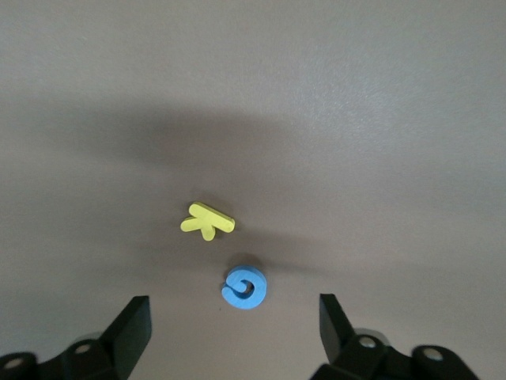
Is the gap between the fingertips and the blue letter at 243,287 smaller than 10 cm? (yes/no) yes
